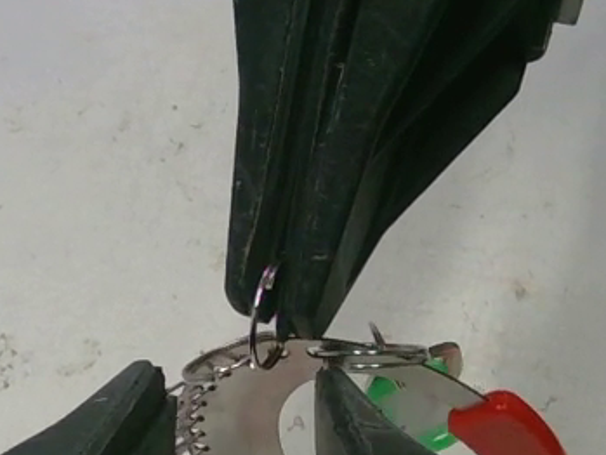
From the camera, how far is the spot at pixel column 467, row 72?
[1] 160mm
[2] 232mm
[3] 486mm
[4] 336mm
1
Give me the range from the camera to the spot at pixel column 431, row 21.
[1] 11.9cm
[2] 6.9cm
1
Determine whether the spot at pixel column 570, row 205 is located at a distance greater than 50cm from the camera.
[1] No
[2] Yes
1
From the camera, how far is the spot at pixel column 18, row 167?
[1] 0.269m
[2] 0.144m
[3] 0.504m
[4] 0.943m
3
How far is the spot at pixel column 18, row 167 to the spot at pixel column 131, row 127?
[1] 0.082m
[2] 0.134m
1
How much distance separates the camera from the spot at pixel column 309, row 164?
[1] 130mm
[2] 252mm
1
